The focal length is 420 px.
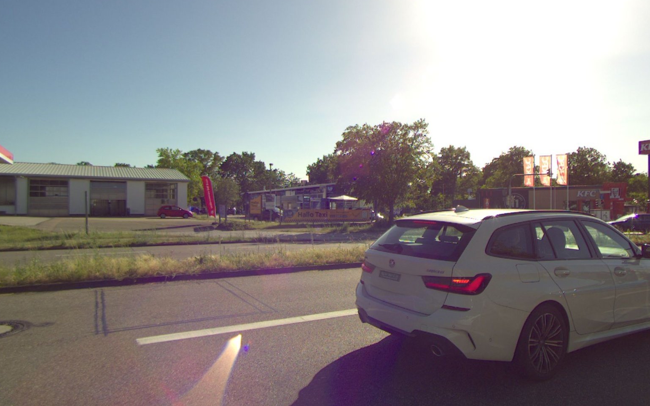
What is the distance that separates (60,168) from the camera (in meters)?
51.2

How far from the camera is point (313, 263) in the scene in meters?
9.64

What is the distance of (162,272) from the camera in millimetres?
8030

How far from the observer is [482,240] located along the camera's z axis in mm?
3596

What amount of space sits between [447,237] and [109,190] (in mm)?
55346

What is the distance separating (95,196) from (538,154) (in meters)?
57.4

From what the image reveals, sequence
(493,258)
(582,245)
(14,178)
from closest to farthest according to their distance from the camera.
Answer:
1. (493,258)
2. (582,245)
3. (14,178)

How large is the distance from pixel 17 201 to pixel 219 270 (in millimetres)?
49883

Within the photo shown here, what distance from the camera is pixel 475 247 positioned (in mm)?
3489

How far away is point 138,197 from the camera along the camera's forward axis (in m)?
52.8

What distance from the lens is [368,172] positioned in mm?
29878

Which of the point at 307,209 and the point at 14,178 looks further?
the point at 14,178

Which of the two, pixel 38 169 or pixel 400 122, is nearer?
pixel 400 122

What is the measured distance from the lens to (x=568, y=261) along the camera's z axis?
3.87 m

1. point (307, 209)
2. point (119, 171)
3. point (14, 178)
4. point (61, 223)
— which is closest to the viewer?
point (61, 223)

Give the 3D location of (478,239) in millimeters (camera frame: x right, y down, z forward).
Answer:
(1321, 299, 3540)

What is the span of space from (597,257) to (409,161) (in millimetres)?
30490

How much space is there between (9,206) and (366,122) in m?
40.7

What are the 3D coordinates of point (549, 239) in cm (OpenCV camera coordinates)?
(222, 35, 405)

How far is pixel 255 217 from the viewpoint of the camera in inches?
1399

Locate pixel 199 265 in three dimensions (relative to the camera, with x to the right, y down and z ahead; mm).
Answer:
(-2573, 1235, 8605)

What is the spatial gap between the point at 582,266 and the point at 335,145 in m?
28.5

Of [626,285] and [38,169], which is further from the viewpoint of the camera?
[38,169]
